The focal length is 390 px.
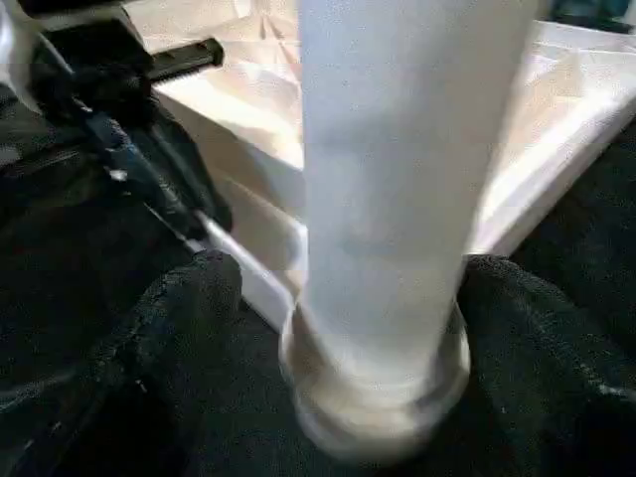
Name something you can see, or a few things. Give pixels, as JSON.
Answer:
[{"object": "leg", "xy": [397, 169]}]

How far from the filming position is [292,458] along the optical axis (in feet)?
0.458

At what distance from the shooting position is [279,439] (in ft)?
0.475

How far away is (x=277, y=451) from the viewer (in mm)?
142
